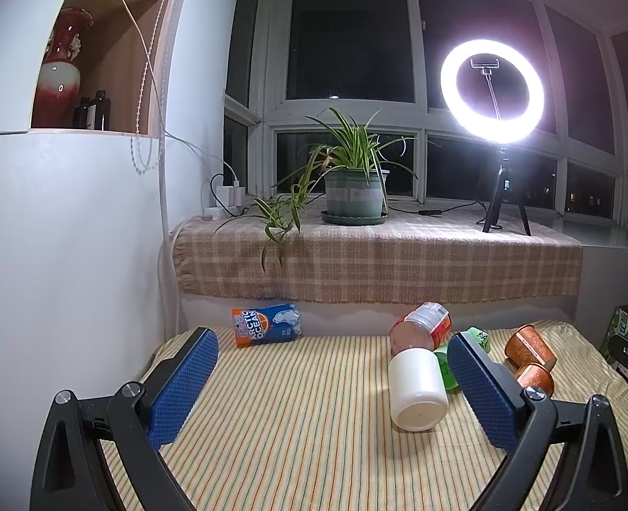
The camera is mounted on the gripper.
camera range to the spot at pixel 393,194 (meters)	1.218
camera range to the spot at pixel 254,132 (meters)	1.115
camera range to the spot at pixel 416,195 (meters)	1.172
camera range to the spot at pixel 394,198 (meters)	1.203
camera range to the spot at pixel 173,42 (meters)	0.397
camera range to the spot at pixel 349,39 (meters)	1.010
